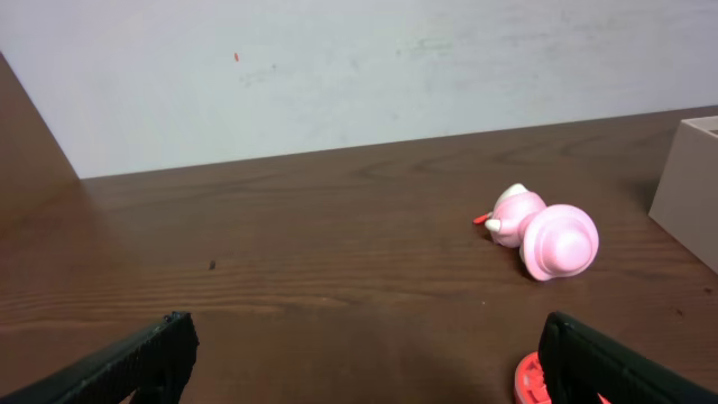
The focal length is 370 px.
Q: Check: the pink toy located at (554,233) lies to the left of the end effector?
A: Nope
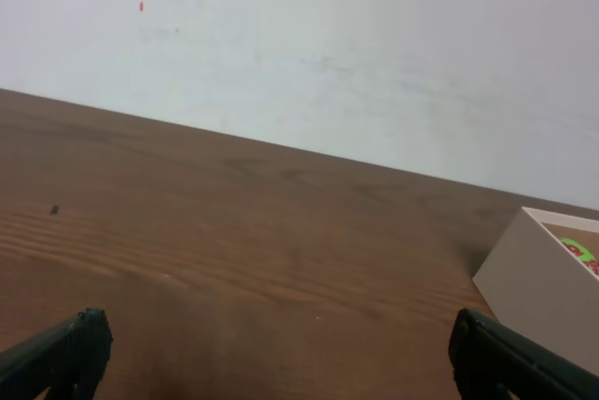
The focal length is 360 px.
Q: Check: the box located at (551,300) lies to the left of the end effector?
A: Nope
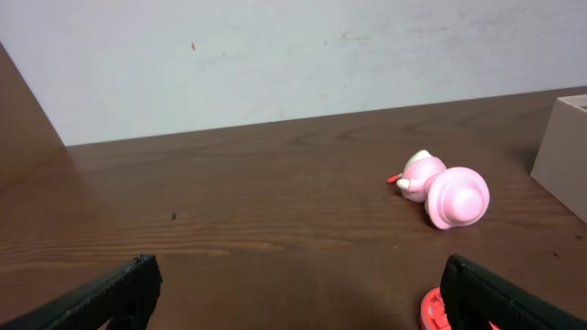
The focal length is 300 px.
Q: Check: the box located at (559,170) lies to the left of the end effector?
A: Nope
